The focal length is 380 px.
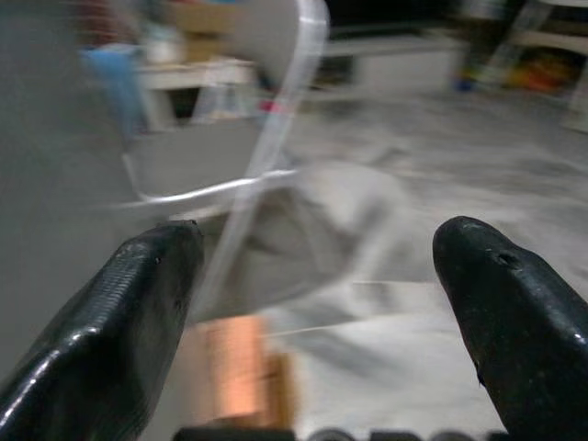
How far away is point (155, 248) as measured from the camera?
0.245 feet

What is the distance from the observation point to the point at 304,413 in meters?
0.812

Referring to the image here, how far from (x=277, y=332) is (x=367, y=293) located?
0.896ft

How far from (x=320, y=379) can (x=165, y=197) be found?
0.536 m

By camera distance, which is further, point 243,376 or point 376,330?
point 376,330

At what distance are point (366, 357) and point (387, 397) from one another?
9.9 centimetres

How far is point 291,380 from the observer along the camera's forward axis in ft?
2.841

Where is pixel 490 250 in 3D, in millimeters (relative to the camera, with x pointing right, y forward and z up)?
(40, 79, -7)

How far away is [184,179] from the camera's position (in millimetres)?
852

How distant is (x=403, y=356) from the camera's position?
35.06 inches

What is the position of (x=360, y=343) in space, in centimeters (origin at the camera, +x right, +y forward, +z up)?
(15.3, 92.4, -30.6)

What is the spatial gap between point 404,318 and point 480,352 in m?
0.946

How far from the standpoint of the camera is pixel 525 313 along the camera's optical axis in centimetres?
6.6

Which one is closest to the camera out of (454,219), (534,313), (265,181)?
(534,313)

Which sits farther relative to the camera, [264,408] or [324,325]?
[324,325]

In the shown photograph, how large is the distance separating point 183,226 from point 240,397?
0.645m

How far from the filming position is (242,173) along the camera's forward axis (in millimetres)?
853

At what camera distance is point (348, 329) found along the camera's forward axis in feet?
3.138

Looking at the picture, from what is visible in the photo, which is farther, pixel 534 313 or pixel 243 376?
pixel 243 376

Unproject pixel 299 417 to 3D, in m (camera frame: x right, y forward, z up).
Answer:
(0.004, 0.807, -0.429)

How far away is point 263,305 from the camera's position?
3.412 feet

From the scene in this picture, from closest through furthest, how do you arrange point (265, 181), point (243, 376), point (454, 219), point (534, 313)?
1. point (534, 313)
2. point (454, 219)
3. point (243, 376)
4. point (265, 181)

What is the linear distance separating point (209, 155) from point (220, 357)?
47.6 cm
